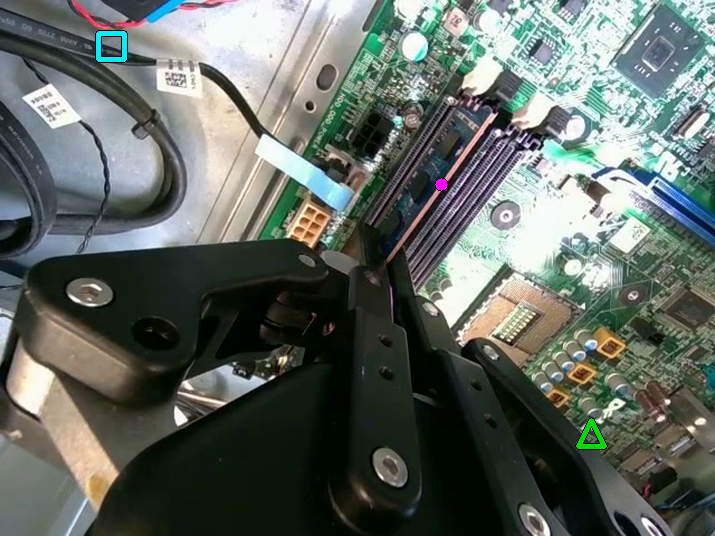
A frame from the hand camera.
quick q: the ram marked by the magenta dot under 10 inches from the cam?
yes
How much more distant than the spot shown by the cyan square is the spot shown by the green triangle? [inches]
3.5 inches
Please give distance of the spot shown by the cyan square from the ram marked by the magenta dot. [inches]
4.8 inches
